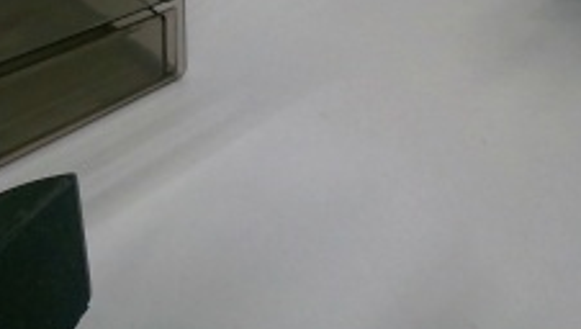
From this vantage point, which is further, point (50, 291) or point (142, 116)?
point (142, 116)

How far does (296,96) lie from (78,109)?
0.089m

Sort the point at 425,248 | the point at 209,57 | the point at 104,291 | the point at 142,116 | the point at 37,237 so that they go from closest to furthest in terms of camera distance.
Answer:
1. the point at 37,237
2. the point at 104,291
3. the point at 425,248
4. the point at 142,116
5. the point at 209,57

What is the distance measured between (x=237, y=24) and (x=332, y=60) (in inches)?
1.99

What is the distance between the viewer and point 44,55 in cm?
18.1

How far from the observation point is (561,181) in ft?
0.747

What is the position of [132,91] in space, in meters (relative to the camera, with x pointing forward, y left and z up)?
(0.220, 0.062, 0.029)

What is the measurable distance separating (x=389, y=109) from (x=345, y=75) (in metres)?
0.027

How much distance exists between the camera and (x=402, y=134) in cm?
23.4

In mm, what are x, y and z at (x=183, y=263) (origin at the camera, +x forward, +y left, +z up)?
(178, 34, -31)

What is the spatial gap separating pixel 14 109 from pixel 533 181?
7.71 inches

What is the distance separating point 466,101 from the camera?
256mm

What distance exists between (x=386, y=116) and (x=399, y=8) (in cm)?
9.2

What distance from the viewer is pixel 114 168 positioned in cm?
20.1

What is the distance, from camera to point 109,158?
0.668 ft

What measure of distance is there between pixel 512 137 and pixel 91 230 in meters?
0.177

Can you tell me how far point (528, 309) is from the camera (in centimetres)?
18.3

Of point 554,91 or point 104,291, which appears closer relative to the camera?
point 104,291

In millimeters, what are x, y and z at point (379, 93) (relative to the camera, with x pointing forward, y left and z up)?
(251, -40, 32)

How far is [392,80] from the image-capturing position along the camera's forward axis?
259 mm

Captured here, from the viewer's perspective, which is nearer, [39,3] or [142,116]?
[39,3]

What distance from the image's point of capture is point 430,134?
0.776 ft

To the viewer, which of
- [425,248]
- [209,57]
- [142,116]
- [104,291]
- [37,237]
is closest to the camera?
[37,237]
